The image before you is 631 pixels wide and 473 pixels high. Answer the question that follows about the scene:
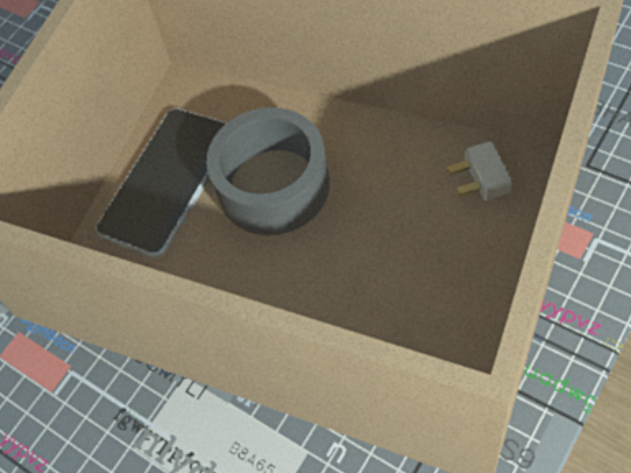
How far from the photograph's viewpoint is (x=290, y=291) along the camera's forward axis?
710 millimetres

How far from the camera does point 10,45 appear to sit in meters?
0.888

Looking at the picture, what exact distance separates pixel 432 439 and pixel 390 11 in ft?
1.044

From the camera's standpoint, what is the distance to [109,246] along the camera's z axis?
0.750 m

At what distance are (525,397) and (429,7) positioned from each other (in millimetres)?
292

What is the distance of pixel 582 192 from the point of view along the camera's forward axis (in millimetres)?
729

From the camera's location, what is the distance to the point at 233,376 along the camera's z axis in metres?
0.632

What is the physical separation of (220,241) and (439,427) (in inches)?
10.52

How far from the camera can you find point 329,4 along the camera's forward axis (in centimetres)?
69.5

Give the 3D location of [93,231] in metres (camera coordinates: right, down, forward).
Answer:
(-0.194, -0.005, 0.759)

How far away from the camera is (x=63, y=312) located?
25.99 inches

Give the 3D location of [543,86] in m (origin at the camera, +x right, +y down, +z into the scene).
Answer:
(0.174, -0.116, 0.692)

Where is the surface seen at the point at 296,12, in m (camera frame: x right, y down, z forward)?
(-0.016, -0.183, 0.717)

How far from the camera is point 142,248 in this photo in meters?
0.735

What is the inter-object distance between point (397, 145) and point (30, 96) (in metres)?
0.311

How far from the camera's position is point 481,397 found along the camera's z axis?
48.3 cm
